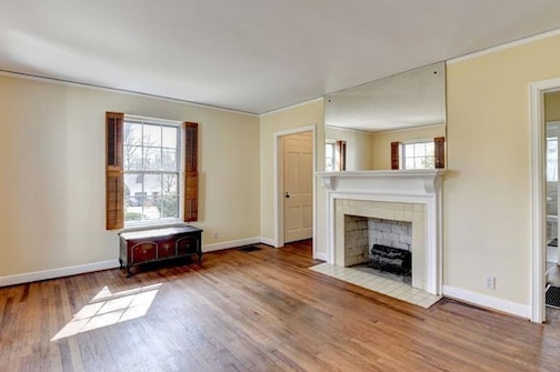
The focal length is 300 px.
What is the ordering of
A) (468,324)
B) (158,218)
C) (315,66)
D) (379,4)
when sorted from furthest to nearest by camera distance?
1. (158,218)
2. (315,66)
3. (468,324)
4. (379,4)

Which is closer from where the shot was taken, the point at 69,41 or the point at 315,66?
the point at 69,41

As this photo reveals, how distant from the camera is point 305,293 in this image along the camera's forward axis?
341 centimetres

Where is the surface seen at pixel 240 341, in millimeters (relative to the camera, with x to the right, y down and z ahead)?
(-310, 1237, 2462)

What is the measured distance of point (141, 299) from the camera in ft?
10.9

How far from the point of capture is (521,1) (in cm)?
205

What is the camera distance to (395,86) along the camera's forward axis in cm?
361

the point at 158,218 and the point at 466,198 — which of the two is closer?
the point at 466,198

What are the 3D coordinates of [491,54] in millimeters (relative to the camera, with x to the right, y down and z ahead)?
(2045, -1266, 2825)

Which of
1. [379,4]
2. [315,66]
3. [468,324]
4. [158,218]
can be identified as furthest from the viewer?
[158,218]

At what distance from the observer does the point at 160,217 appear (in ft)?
16.1

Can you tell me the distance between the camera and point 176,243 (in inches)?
176

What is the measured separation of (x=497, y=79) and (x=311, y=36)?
1.83 meters

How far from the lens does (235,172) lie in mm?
5613

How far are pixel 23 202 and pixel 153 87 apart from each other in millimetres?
2115

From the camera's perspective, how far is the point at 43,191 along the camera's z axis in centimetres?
391

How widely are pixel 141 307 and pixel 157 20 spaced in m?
2.66

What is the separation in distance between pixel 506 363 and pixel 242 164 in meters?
4.58

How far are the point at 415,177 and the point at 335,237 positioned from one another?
1558 millimetres

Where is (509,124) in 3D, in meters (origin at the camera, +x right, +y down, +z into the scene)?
(2.15, -0.57, 2.75)

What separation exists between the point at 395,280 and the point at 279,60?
2925mm

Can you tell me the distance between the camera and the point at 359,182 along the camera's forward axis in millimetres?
4052

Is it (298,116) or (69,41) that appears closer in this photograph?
(69,41)
